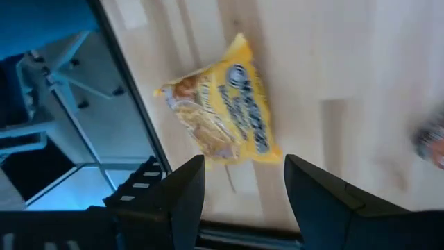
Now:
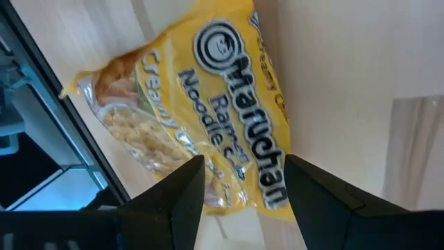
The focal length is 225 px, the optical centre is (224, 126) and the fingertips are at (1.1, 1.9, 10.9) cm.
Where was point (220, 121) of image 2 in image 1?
[236, 109]
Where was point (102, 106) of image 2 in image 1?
[176, 101]
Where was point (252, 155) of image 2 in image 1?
[251, 126]
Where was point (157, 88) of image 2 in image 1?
[206, 93]
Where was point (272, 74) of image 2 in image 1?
[261, 87]
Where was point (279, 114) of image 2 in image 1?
[264, 106]
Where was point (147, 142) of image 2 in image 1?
[196, 121]
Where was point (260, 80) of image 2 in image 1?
[255, 90]
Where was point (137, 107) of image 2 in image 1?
[194, 102]
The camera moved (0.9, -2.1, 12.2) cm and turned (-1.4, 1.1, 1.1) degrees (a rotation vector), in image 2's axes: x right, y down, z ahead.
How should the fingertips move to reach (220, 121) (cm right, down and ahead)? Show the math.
Same point in image 1: (236, 109)
Lens distortion: small
Corrected for the turn = (236, 109) rotated by (1.4, -1.1, -1.1) degrees = (231, 103)
Parallax in y = 103 - 121 = -18 px
Pixels from centre = 103 - 126 = -23 px
Depth = (focal length × move down - pixels from centre × move ahead) / parallax = (225 × (-2.1) - (-23) × 12.2) / (-18) = (-472.5 - (-280.6)) / (-18) = -191.9 / (-18) = 10.7 cm
Right of the camera = (x - centre x) × depth / focal length = (220 - 224) × 10.7 / 225 = -0.2 cm
Down from the camera = (y - centre y) × depth / focal length = (121 - 126) × 10.7 / 225 = -0.2 cm
Offset = (right, down, depth) - fingertips = (-0.2, -0.2, 10.7) - (1.1, 1.9, 10.9) = (-1.3, -2.1, -0.2) cm
Would closing now pinch that exact spot? no
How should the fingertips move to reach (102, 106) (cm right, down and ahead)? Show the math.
Same point in image 1: (176, 101)
Lens distortion: small
Corrected for the turn = (176, 101) rotated by (1.4, -1.1, -1.1) degrees = (171, 96)
Parallax in x = 171 - 102 = 69 px
Pixels from centre = 171 - 224 = -53 px
Depth = (focal length × move right - pixels from centre × move ahead) / parallax = (225 × 0.9 - (-53) × 12.2) / 69 = (202.5 - (-646.6)) / 69 = 849.1 / 69 = 12.3 cm
Right of the camera = (x - centre x) × depth / focal length = (102 - 224) × 12.3 / 225 = -6.7 cm
Down from the camera = (y - centre y) × depth / focal length = (106 - 126) × 12.3 / 225 = -1.1 cm
Offset = (right, down, depth) - fingertips = (-6.7, -1.1, 12.3) - (1.1, 1.9, 10.9) = (-7.8, -3.0, 1.4) cm
Would closing now pinch that exact spot? no
